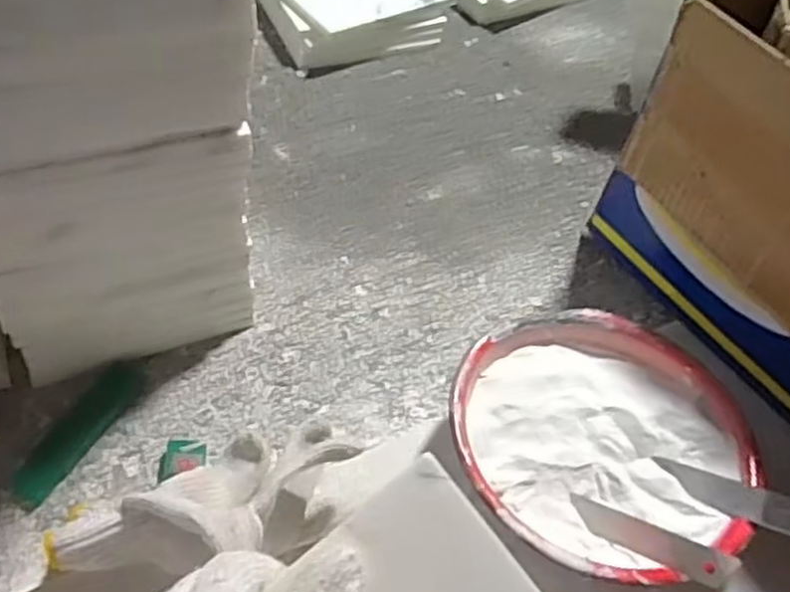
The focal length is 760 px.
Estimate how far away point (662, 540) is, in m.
0.39
